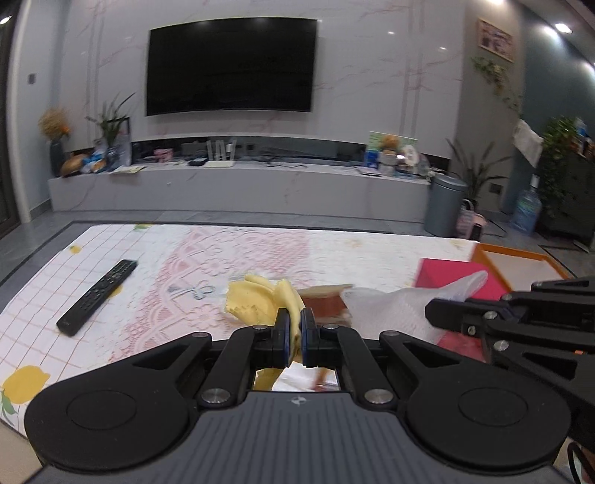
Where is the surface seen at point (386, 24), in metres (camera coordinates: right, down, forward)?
(0.614, -1.576, 1.384)

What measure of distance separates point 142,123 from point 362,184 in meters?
1.672

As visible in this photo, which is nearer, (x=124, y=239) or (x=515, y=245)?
(x=124, y=239)

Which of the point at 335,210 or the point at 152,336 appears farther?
the point at 335,210

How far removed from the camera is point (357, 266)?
55.6 cm

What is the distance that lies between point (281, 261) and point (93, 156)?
2.121 metres

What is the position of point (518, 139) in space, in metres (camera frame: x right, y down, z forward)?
(1.904, -0.959, 1.697)

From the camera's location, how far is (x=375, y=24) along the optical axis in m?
1.388

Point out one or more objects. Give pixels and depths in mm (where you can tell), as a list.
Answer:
- orange-rimmed box [521, 268]: 426 mm
- remote control [99, 296]: 394 mm
- yellow cloth [260, 302]
- patterned tabletop [156, 283]: 462 mm
- pale sheet [402, 309]
- brown sponge [324, 303]: 346 mm

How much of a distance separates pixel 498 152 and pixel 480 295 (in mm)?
2310

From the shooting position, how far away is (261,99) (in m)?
1.604

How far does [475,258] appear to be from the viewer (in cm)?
42.2

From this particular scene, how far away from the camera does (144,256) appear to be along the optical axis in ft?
1.764

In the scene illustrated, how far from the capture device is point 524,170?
1860 mm

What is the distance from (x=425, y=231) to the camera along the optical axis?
1.767 meters

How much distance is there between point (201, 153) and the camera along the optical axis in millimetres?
1843

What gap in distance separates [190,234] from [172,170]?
1.294 m
